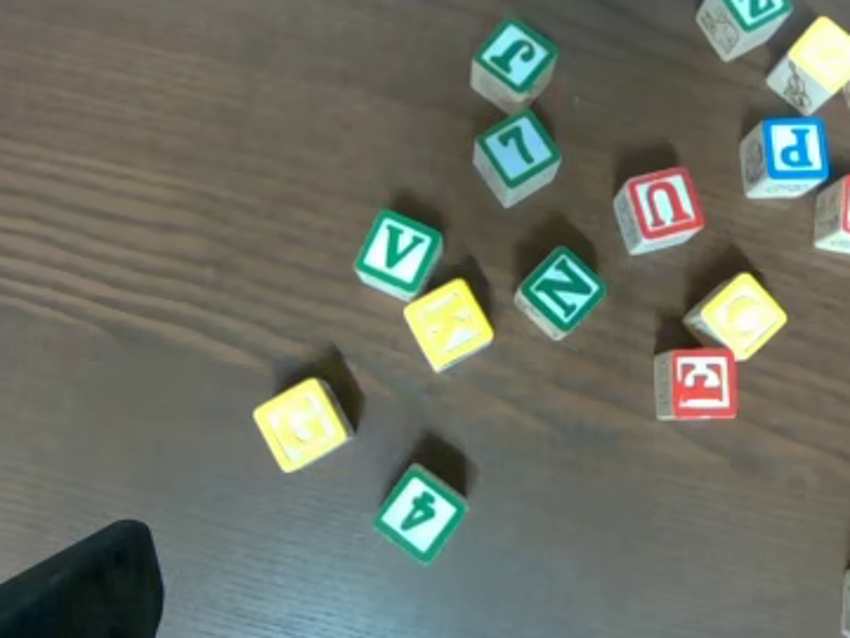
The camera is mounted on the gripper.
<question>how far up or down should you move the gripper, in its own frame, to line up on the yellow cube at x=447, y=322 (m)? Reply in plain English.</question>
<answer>The up/down offset of the yellow cube at x=447, y=322 from the tool axis, in gripper coordinates, is 0.085 m down.</answer>
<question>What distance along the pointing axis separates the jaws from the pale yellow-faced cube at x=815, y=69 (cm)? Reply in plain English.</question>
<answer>The forward distance from the fingertips along the approach axis to the pale yellow-faced cube at x=815, y=69 is 30.7 cm.</answer>
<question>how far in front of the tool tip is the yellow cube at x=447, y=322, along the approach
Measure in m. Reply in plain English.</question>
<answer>Along the gripper's pointing direction, the yellow cube at x=447, y=322 lies ahead of the fingertips by 0.224 m.</answer>
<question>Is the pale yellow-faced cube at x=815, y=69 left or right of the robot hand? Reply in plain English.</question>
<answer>Relative to the gripper, the pale yellow-faced cube at x=815, y=69 is on the right.</answer>
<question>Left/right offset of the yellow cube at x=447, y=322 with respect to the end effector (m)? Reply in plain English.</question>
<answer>Measured left/right from the fingertips, the yellow cube at x=447, y=322 sits 0.026 m to the left.</answer>
